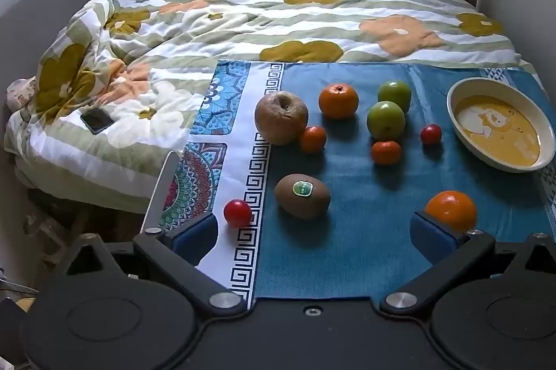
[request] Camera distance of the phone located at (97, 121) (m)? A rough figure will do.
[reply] In camera coordinates, the phone located at (97, 121) has a depth of 0.72 metres.
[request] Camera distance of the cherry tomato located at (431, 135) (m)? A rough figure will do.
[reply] In camera coordinates, the cherry tomato located at (431, 135) has a depth of 0.39 metres.
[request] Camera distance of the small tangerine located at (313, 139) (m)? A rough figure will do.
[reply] In camera coordinates, the small tangerine located at (313, 139) has a depth of 0.38 metres.
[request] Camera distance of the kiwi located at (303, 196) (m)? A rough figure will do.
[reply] In camera coordinates, the kiwi located at (303, 196) has a depth of 0.31 metres.
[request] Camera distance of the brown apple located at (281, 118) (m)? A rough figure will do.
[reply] In camera coordinates, the brown apple located at (281, 118) has a depth of 0.36 metres.
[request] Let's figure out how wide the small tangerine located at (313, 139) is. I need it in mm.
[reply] The true width of the small tangerine located at (313, 139) is 35 millimetres.
